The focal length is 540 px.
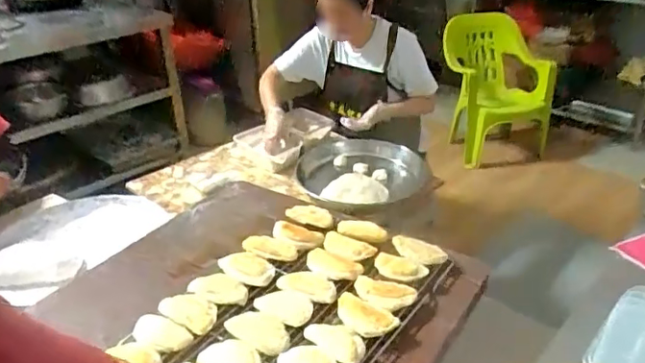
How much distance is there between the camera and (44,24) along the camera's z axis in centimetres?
240.7

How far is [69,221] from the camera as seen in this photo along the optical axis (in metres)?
1.323

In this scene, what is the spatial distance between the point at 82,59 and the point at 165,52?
36.7cm

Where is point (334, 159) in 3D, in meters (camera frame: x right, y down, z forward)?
(0.038, -0.070, 1.732)

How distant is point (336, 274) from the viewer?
35.04 inches

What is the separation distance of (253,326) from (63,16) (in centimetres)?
216.1

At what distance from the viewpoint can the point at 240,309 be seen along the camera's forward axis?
2.733 ft

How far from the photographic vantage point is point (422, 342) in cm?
78.4

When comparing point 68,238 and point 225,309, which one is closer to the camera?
point 225,309

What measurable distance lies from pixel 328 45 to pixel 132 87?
44.71 inches

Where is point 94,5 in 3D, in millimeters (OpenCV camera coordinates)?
(-1076, -838, 2614)

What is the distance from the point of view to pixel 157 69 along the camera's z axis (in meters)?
2.669

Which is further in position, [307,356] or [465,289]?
[465,289]

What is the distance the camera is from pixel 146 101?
2627mm

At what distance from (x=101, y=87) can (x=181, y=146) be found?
0.452 meters

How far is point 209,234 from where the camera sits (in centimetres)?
103.2

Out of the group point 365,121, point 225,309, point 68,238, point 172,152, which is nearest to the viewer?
point 225,309

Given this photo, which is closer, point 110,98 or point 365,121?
point 365,121

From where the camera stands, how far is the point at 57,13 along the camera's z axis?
7.927 ft

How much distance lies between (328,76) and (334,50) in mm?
108

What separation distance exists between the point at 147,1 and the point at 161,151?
0.732m

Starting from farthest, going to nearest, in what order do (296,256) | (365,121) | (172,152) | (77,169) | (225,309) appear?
(172,152) > (77,169) > (365,121) > (296,256) > (225,309)

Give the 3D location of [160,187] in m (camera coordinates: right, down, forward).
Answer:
(-0.487, 0.018, 1.654)
